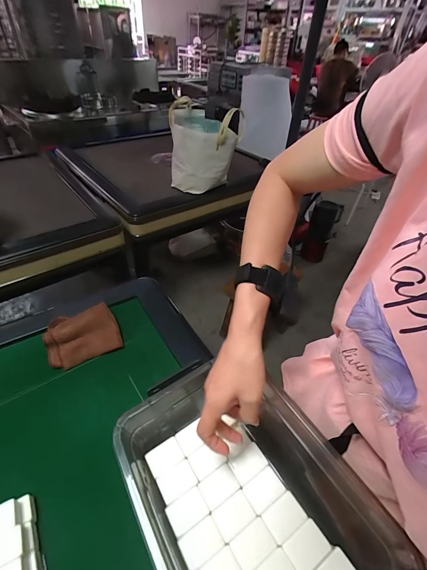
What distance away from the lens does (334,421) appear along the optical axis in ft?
1.237

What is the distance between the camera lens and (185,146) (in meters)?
1.187

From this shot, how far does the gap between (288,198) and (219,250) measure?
5.996ft

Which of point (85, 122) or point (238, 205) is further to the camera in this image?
point (85, 122)

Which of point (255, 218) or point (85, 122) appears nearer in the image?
point (255, 218)

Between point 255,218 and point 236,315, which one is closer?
point 236,315

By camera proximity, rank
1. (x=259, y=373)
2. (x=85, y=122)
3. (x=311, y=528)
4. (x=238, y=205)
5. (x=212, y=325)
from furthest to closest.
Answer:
(x=85, y=122) → (x=212, y=325) → (x=238, y=205) → (x=311, y=528) → (x=259, y=373)

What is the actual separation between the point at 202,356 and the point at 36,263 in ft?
2.133

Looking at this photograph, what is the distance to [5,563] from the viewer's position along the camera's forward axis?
353 mm

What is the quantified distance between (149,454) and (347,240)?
2.240 meters

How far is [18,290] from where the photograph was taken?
0.956 meters

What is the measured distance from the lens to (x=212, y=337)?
1718 mm

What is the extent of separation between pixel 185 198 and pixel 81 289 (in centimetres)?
98.0

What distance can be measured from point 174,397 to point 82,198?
3.243 feet

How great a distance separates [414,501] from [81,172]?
5.003ft

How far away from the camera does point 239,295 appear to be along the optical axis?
34.3 cm

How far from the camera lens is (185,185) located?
49.94 inches

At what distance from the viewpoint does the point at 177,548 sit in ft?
1.116

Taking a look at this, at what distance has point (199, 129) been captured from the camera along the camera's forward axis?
126.6 centimetres

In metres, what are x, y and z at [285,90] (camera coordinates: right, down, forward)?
(0.542, -1.466, 2.155)

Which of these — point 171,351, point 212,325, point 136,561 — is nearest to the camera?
point 136,561

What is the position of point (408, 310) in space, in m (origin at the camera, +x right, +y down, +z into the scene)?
(0.140, 0.019, 0.207)

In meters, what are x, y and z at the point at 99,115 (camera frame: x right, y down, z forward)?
(-0.859, -1.273, 2.133)
